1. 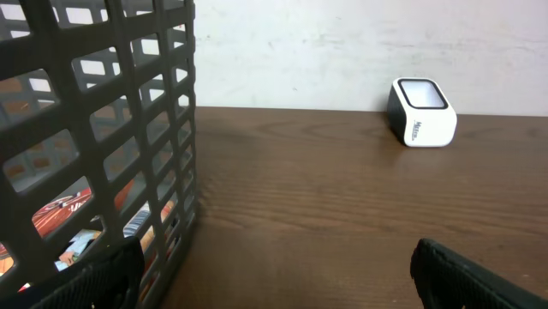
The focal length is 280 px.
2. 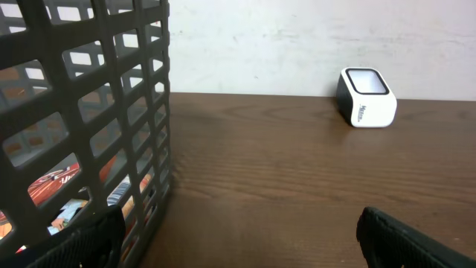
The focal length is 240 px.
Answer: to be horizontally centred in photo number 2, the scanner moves left.
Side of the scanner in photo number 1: right.
